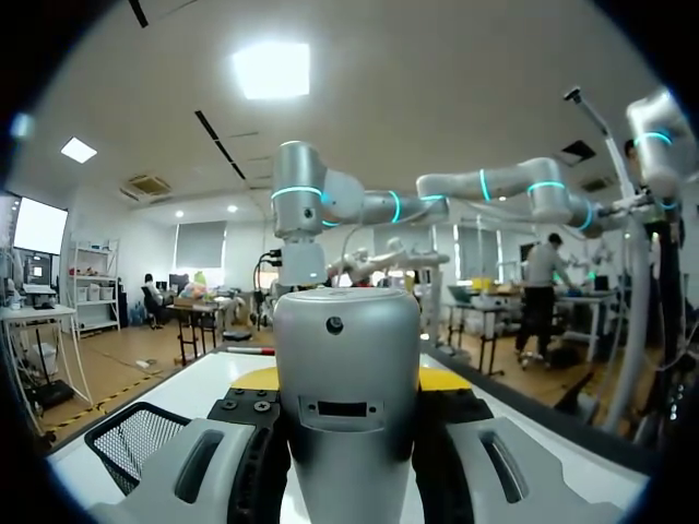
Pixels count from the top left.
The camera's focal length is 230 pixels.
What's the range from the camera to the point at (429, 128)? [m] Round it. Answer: 2.15 m or so.
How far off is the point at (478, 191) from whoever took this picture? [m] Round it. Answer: Around 0.61 m.
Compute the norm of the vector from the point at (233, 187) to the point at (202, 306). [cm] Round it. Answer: It's about 266 cm.
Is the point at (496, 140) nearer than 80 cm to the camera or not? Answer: No
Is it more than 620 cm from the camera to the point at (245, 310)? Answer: No
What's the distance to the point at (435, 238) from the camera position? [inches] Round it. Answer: I'd estimate 209 in.
